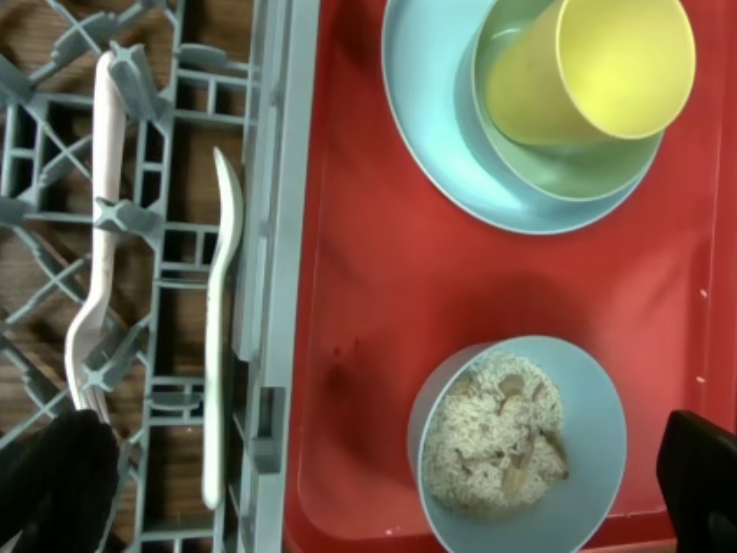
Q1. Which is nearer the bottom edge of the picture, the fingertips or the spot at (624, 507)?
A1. the spot at (624, 507)

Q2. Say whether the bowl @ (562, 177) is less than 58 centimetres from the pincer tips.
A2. yes

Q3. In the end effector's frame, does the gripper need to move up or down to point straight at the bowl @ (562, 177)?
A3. down

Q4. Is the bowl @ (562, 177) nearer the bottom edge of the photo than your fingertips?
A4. no

